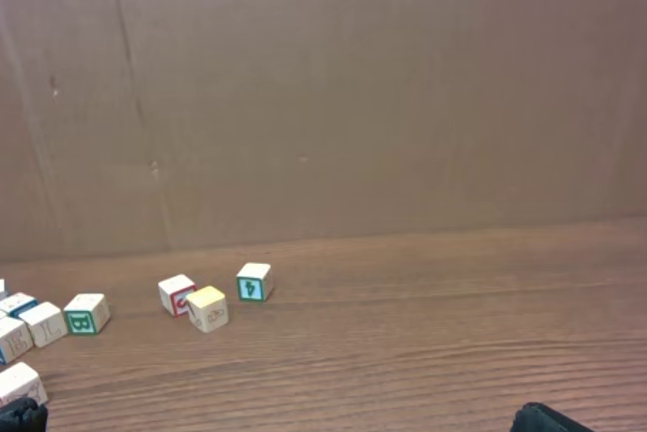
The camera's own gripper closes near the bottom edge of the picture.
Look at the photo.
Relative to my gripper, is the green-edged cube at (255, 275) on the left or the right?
Left.
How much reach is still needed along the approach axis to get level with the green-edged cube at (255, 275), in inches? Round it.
14 inches.
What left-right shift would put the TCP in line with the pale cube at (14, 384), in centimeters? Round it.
Left: 22 centimeters.
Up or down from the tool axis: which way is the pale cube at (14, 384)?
Down.
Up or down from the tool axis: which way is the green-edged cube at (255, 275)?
Down.
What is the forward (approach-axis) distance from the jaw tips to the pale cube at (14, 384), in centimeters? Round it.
21 centimeters.
